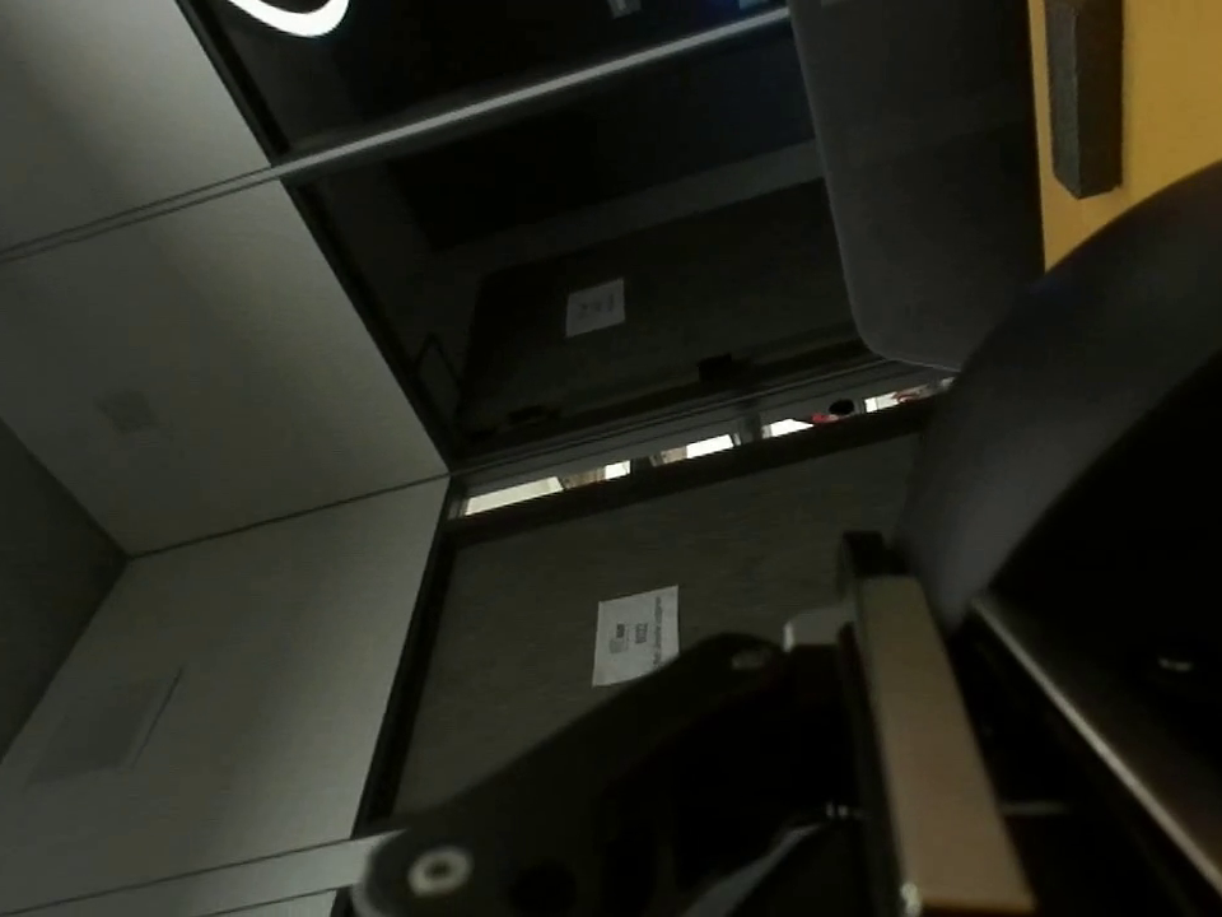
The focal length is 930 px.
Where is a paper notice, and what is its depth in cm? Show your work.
Location: (637, 636)
Edge pixels: (596, 645), (678, 626)
Apparent span = √((678 - 596)² + (645 - 626)²) = 84 px
True span ≈ 22.0 cm
Distance from the camera = focal length × true span / apparent span = 930 × 22.0 / 84 = 243.6 cm
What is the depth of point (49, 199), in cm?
238.4
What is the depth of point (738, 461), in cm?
276.4
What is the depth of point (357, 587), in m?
2.725
